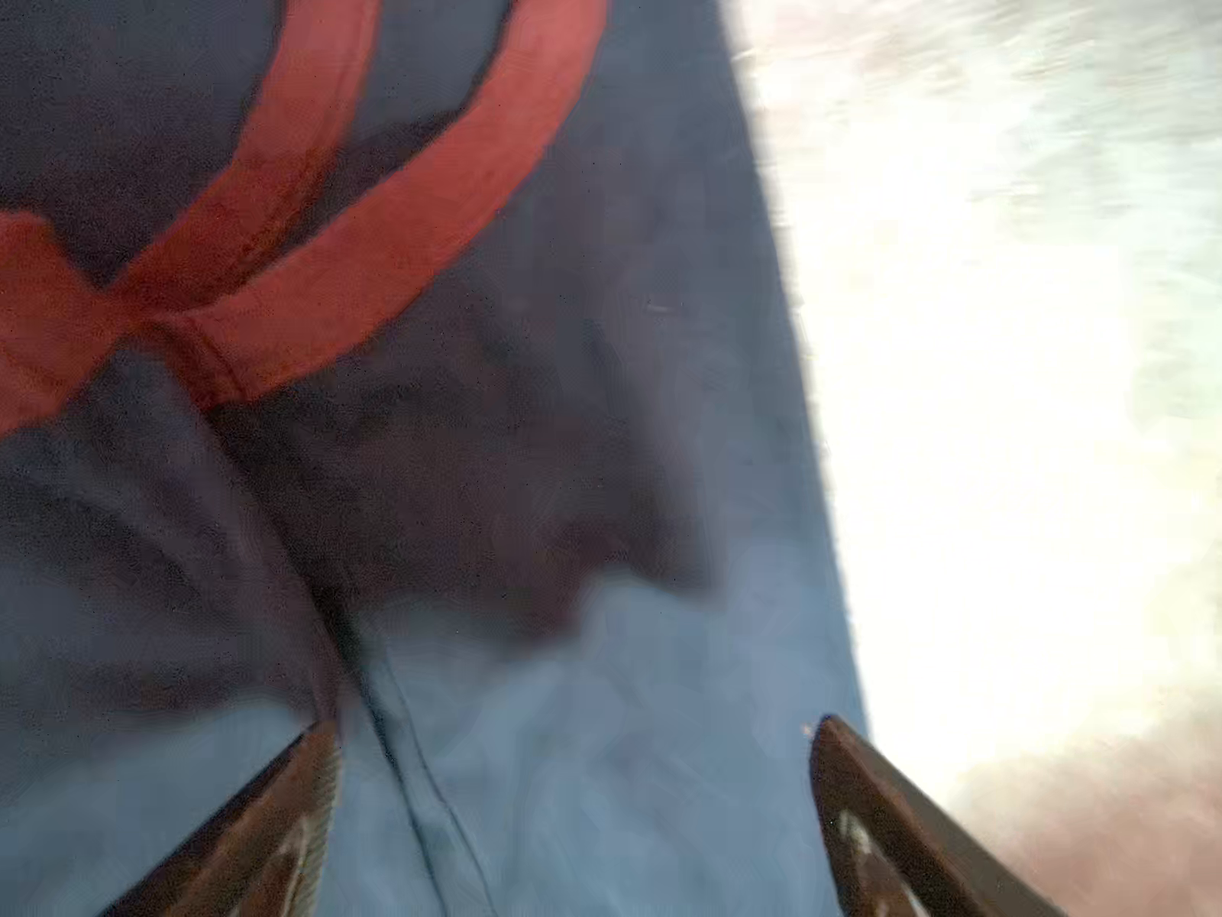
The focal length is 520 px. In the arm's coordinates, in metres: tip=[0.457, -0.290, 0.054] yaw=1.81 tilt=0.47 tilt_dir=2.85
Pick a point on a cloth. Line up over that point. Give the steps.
Cloth: at (353, 437)
Spot straight below the gripper: (535, 661)
Offset right in the image ≈ -0.042 m
Offset up in the image ≈ 0.053 m
Image right, in the arm's axes = (cos(yaw), sin(yaw)) = (cos(1.81), sin(1.81)) = (-0.237, 0.972)
Image up, in the arm's axes = (-sin(yaw), cos(yaw)) = (-0.972, -0.237)
Move = offset right × image right + offset up × image up = -0.042 × (-0.237, 0.972) + 0.053 × (-0.972, -0.237) = (-0.042, -0.053) m
Goal = tip + move = (0.457, -0.290) + (-0.042, -0.053) = (0.415, -0.343) m
Distance to move = √((-0.042)² + (-0.053)²) = 0.068 m
Lined up before moving (within 0.02 m)? 0.068 ≥ 0.02, so no
